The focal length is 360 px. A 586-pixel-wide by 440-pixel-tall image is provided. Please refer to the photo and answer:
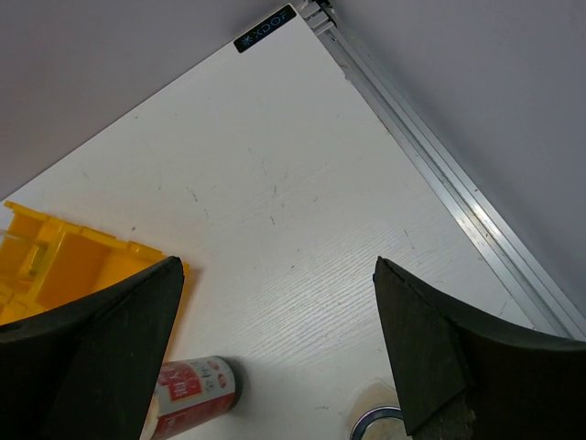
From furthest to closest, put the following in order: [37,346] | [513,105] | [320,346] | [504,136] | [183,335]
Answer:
[183,335], [320,346], [504,136], [513,105], [37,346]

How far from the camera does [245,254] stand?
0.472 meters

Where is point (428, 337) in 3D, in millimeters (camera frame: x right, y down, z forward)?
(34, 29, 91)

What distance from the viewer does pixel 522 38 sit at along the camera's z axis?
252mm

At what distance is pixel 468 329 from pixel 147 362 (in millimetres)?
95

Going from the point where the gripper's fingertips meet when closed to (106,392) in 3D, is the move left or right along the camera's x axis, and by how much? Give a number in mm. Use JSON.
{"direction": "left", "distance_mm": 41}

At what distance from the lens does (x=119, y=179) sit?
58.5 cm

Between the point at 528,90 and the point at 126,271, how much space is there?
1.716ft

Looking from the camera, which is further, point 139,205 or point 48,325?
point 139,205

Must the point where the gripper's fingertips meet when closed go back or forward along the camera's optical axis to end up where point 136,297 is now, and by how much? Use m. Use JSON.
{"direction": "back", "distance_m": 0.044}

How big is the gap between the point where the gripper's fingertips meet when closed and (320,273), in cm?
28.8

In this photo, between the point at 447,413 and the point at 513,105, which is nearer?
the point at 447,413

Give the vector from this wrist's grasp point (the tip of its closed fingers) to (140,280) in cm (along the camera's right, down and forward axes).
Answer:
(-4.2, 0.1, -3.7)

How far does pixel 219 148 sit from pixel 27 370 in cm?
49.9

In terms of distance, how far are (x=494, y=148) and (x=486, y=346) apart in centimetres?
36.0

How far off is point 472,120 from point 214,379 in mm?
381

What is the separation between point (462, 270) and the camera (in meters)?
0.382

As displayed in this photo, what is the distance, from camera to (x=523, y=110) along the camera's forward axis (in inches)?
11.53

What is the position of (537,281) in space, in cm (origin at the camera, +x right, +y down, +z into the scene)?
(26.1, 6.0, 37.8)

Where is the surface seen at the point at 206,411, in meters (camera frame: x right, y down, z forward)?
(-0.083, 0.177, 0.340)

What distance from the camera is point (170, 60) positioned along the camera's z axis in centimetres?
57.9

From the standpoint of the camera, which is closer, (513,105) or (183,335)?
(513,105)

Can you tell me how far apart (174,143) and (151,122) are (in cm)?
7.1

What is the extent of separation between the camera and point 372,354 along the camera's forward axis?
1.272 feet

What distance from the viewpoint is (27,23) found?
458 millimetres

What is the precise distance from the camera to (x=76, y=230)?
0.475 meters

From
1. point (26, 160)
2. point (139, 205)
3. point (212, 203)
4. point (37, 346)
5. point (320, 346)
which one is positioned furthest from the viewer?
point (26, 160)
